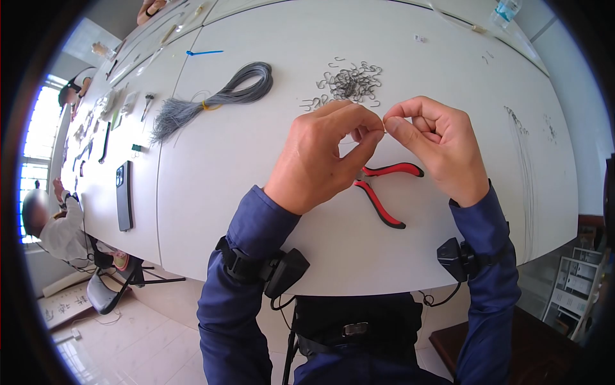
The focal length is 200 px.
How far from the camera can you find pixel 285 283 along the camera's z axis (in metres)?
0.215

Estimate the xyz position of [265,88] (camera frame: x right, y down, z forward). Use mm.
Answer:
(-84, -175, 255)

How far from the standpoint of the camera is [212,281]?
0.199 meters

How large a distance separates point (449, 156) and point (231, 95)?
0.308m

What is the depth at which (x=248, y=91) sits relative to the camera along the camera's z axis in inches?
10.03

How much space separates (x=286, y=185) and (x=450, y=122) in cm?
15.9

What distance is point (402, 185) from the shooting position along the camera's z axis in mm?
237

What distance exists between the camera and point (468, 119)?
0.129 meters

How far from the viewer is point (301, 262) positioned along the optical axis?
0.215 meters

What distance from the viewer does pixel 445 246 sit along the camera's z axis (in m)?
0.202

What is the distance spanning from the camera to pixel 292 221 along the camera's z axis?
198mm

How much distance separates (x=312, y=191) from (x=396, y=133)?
0.096 meters

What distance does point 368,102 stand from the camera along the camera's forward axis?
24.9cm

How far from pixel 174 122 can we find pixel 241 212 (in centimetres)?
26.1

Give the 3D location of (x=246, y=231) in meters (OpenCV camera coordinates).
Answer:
(-0.073, 0.028, 0.183)

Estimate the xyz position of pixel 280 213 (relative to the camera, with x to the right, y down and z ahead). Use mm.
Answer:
(-37, 10, 179)

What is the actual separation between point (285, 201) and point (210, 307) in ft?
0.548
